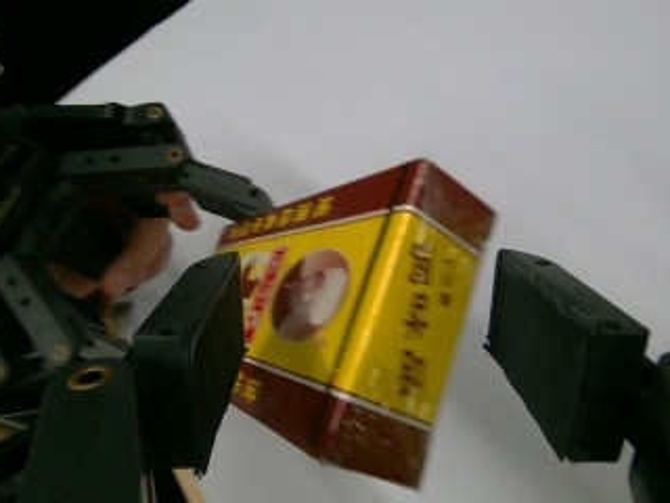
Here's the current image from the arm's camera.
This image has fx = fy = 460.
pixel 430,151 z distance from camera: 30.5 cm
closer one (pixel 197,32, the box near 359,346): the box near 359,346
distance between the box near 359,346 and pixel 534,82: 29.0 cm
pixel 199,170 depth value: 16.8 cm
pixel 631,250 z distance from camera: 24.1 cm
